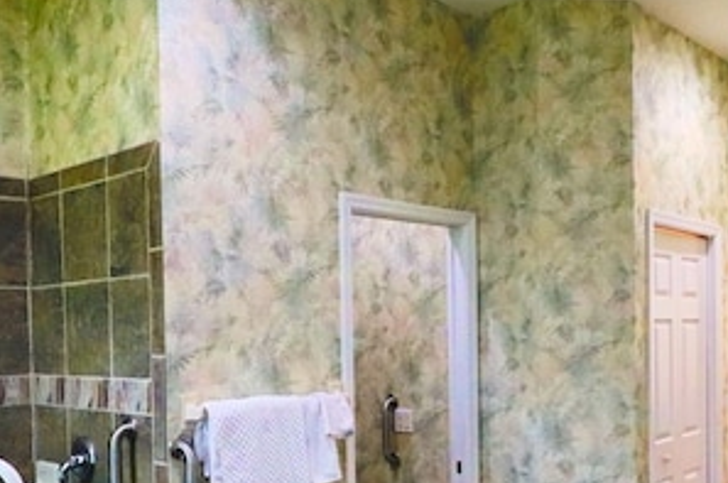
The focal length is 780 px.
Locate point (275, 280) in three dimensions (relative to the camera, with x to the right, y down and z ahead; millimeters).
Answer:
(-315, 156, 3002)

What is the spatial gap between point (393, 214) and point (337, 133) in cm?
43

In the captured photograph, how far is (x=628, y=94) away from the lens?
3.58 meters

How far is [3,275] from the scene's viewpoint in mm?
3344

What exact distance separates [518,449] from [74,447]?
1.90m

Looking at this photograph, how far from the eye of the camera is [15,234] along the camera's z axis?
3385 millimetres

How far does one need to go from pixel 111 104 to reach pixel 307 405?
127 centimetres

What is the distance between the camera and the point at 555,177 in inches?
143

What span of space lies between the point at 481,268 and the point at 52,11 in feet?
6.79

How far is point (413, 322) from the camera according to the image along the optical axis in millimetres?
4149

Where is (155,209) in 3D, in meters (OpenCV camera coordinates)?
(-0.67, -0.09, 2.76)

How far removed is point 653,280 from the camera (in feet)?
12.0

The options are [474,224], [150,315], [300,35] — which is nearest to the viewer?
[150,315]

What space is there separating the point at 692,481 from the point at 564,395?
43.3 inches

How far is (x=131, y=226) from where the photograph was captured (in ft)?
9.36

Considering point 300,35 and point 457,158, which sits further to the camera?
point 457,158

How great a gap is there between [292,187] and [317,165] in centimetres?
17

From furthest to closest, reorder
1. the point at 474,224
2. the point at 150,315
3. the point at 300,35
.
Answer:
the point at 474,224 > the point at 300,35 > the point at 150,315

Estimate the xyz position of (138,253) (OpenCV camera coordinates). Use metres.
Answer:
(-0.74, 0.06, 2.81)

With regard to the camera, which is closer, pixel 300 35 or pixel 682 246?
pixel 300 35

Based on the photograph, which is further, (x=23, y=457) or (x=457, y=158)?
(x=457, y=158)

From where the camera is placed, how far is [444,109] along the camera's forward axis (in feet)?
12.6

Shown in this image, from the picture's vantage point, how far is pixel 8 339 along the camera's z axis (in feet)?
10.9
